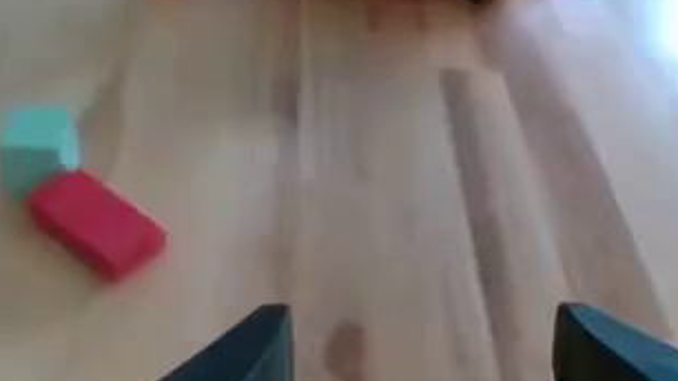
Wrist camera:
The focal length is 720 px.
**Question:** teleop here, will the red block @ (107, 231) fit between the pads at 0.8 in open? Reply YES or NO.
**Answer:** NO.

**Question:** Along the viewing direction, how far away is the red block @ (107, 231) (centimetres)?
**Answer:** 31.8 cm.

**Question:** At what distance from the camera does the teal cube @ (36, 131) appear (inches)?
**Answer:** 13.1 in.

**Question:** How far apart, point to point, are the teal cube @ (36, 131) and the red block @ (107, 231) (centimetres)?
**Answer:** 6.2 cm.

